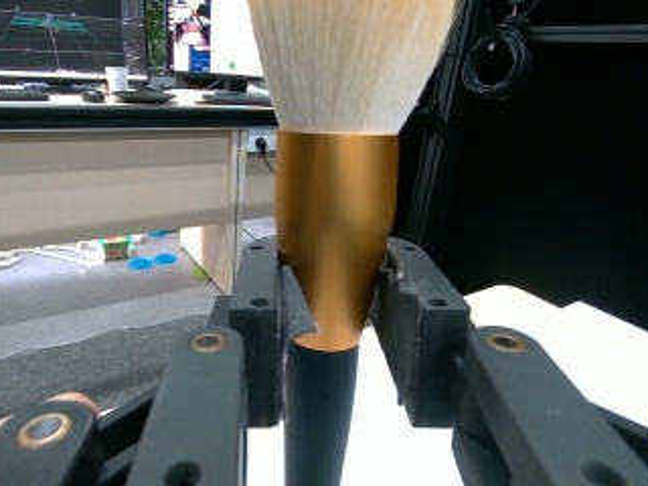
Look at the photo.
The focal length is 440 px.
**Distance of pixel (x=582, y=371) from the lens? A rough figure will do. Don't use digits.**
Four hundred thirty-four millimetres

**Identify the one closer to the camera: pixel (x=244, y=205) or the gold ferrule located at (x=335, y=237).**
The gold ferrule located at (x=335, y=237)

**What's the length of the vector from the gold ferrule located at (x=335, y=237) to pixel (x=466, y=71)? A rough figure will do. Don't use digits.**
One thousand two hundred thirty-one millimetres

**Need to know the nearer one: pixel (x=466, y=71) or pixel (x=310, y=262).**
Pixel (x=310, y=262)

